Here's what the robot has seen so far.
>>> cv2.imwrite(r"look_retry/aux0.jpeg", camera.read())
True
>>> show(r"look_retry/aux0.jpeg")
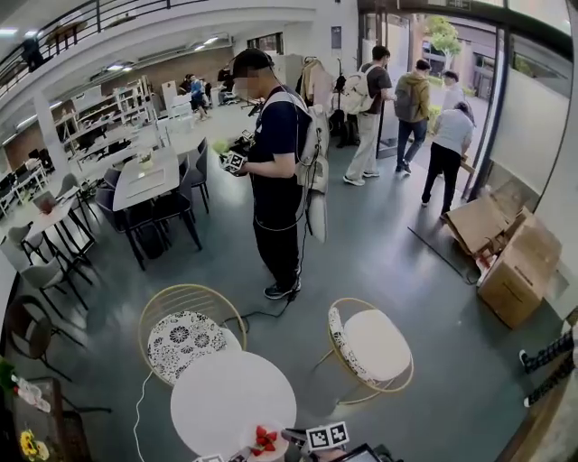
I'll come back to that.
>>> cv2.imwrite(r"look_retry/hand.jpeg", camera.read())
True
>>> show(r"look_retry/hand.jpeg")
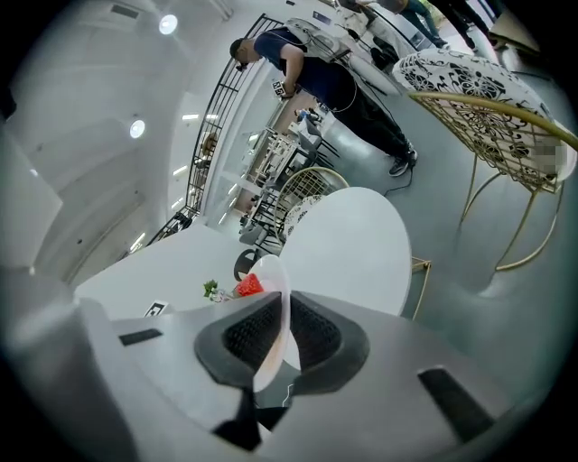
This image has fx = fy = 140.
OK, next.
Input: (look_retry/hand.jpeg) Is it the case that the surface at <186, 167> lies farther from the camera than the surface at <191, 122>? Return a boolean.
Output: true
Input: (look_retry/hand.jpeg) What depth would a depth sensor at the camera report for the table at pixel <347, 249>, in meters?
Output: about 0.27 m
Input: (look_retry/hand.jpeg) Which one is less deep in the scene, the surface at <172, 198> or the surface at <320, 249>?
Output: the surface at <320, 249>
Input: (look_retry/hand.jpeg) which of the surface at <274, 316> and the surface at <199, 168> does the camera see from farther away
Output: the surface at <199, 168>
